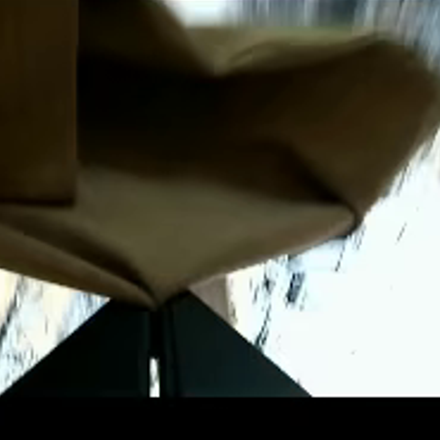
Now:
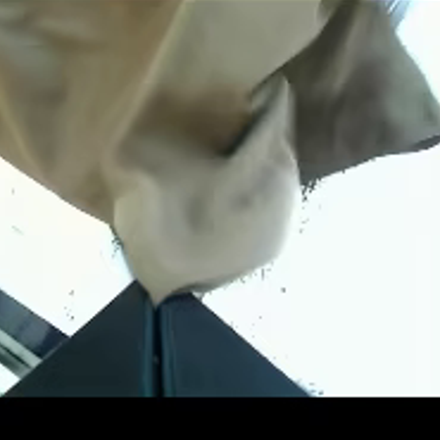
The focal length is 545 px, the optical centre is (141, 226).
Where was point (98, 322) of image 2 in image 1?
on the gripper
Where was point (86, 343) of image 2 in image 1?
on the gripper
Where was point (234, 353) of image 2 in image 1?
on the gripper
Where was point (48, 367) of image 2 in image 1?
on the gripper
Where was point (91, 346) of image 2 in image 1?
on the gripper
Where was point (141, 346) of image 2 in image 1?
on the gripper
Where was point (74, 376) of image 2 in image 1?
on the gripper
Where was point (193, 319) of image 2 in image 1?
on the gripper
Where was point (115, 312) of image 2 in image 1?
on the gripper
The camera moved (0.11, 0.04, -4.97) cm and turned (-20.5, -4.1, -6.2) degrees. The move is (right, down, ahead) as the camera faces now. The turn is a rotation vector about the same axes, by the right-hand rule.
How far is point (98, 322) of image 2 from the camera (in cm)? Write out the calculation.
Match in image 1: it moves with the camera, so can't triangulate
Estimated depth ≈ 12.7 cm
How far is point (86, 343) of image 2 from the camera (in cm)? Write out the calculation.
Match in image 1: it moves with the camera, so can't triangulate
Estimated depth ≈ 11.9 cm
